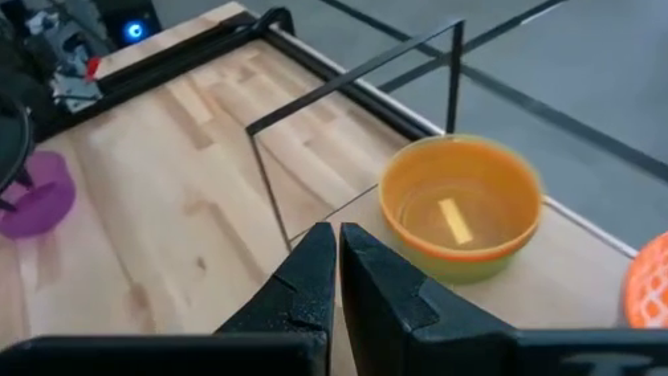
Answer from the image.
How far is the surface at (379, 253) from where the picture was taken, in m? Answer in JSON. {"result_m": 0.088}
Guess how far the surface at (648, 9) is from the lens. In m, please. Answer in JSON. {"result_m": 2.201}
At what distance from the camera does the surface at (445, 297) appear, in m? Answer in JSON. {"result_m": 0.071}
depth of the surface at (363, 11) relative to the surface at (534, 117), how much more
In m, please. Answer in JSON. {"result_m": 0.821}
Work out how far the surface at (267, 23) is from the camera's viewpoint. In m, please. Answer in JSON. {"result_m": 0.744}
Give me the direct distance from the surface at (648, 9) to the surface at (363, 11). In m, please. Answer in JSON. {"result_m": 1.428}
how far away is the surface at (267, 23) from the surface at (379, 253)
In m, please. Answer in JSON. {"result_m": 0.734}
